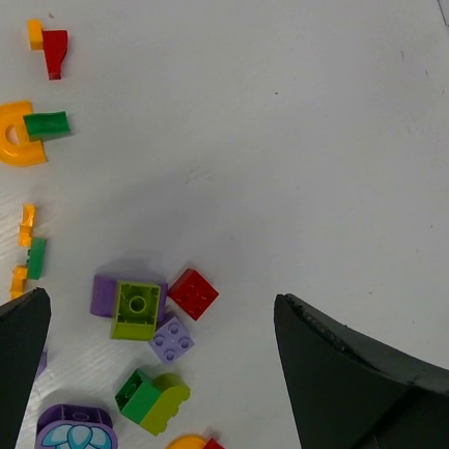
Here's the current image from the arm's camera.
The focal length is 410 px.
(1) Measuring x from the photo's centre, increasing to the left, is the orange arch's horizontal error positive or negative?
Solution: positive
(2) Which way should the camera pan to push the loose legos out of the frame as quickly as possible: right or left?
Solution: right
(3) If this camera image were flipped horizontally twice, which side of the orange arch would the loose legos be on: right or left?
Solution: right
